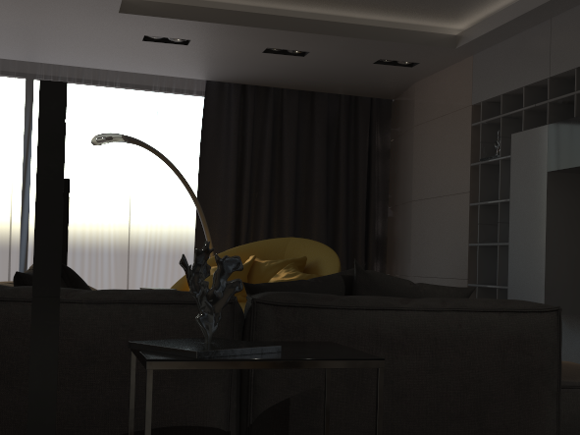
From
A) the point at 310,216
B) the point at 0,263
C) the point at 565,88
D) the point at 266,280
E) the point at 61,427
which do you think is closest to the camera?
the point at 61,427

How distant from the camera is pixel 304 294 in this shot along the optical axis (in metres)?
2.84

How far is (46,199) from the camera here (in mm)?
2330

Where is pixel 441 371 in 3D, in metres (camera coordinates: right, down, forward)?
(0.48, 0.49, 2.74)

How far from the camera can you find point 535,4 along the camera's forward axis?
18.5 ft

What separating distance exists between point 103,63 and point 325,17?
2.20 meters

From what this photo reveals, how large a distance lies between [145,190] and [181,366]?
6596 millimetres

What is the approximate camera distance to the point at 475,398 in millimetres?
2738

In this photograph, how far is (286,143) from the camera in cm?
863

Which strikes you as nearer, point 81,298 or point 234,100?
point 81,298

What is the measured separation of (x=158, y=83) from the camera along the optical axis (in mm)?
8577

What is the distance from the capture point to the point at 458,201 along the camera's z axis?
707 centimetres

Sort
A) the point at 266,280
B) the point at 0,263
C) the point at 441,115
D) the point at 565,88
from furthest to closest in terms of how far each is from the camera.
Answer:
1. the point at 0,263
2. the point at 441,115
3. the point at 266,280
4. the point at 565,88

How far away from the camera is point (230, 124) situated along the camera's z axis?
8455 millimetres

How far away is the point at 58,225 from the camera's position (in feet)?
7.66

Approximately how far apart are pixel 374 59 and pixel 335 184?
78.2 inches

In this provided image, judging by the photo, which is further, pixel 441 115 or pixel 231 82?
pixel 231 82

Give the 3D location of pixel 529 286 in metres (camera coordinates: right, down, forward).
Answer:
(1.66, 0.48, 5.94)

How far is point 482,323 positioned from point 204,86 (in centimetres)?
641

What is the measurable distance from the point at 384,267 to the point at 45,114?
6971 millimetres

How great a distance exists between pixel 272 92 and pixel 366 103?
1.02 m

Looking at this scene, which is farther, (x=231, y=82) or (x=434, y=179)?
(x=231, y=82)

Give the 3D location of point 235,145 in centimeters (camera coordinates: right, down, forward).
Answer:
(-53, -69, 842)
